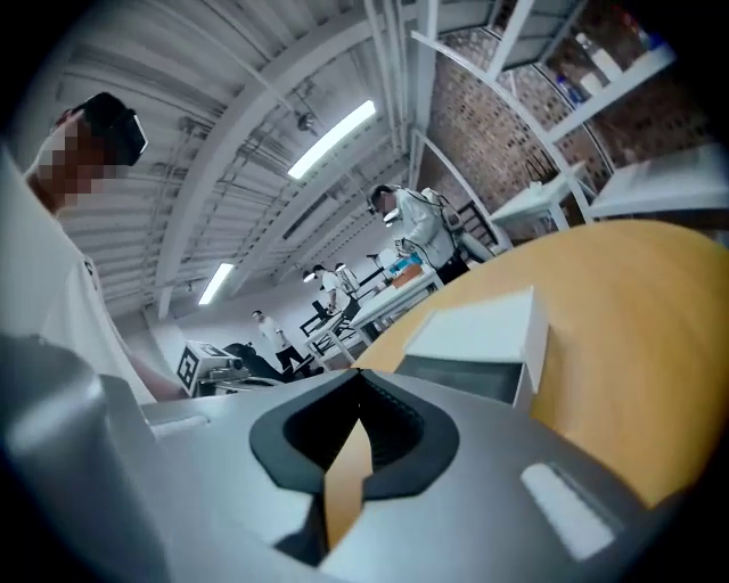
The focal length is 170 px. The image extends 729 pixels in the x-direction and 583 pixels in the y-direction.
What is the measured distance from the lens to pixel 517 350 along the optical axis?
182mm

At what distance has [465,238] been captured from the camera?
1.247 meters

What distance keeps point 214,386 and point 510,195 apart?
3099mm

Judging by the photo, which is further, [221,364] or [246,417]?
[221,364]

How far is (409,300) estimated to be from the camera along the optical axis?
52.03 inches

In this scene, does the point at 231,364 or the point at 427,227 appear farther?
the point at 427,227

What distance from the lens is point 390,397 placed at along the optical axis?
7.5 cm

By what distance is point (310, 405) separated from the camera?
0.064 meters

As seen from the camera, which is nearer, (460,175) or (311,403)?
(311,403)

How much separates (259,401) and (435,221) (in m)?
1.402

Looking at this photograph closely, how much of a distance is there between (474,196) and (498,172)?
0.883 metres

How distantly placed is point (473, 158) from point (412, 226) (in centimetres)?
205.2

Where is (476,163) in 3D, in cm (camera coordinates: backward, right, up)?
(-199.8, 171.1, 190.3)

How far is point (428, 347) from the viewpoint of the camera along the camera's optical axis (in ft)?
1.106

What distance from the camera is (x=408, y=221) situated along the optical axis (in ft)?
4.319

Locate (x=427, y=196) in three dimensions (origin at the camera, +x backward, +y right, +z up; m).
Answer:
(-1.275, 0.525, 0.760)

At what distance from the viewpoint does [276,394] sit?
0.223 ft
